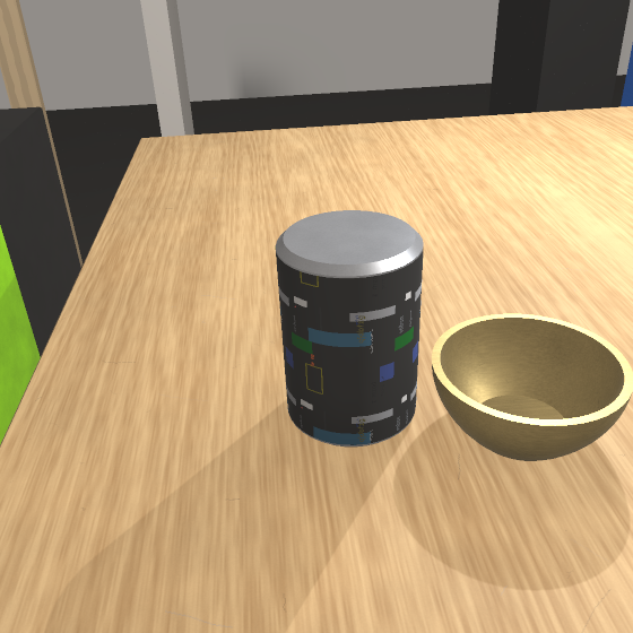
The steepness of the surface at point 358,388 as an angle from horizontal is 90°.
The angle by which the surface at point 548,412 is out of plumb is 88°.
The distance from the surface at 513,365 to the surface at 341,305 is 0.136m.
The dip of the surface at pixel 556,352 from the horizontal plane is 68°.
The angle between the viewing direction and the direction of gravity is 59°.
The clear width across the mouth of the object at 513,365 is 0.092m.
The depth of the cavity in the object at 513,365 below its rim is 0.041m.
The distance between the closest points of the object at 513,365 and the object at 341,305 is 0.007m.
